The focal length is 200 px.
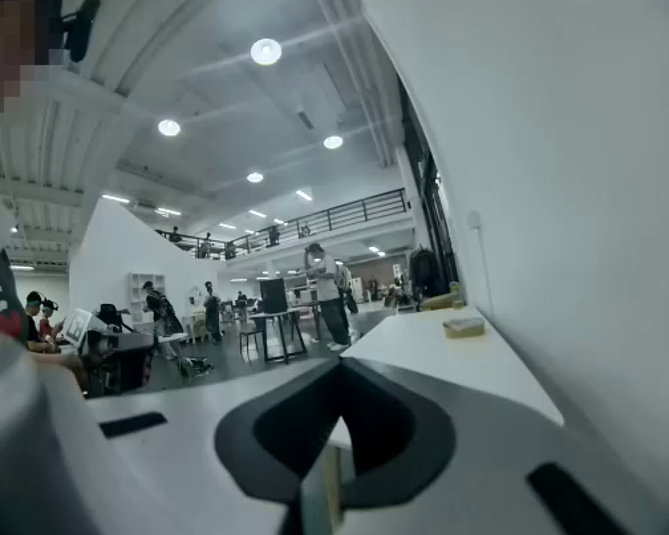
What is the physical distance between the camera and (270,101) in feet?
10.981

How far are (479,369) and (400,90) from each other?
13.667 feet

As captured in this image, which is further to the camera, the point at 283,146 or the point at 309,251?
the point at 283,146

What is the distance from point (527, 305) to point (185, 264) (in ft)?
20.280

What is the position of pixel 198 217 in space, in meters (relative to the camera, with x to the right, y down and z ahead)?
(-5.383, -1.938, 6.962)

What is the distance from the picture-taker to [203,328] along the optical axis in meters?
4.571

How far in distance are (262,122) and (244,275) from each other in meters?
4.818

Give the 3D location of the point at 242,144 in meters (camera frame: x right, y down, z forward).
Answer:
(-2.401, -3.131, 4.389)

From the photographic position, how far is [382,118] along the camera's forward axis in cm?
357.1

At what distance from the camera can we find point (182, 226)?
714.6cm

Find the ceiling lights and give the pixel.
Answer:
(266, 51)

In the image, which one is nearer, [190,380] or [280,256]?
[190,380]

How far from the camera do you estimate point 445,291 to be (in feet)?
10.667

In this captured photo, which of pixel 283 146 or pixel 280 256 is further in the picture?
pixel 280 256

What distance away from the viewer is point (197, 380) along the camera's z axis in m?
2.144

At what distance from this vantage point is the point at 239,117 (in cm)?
360.8

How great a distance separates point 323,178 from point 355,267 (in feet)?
9.931

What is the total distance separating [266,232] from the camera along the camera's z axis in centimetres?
657.9
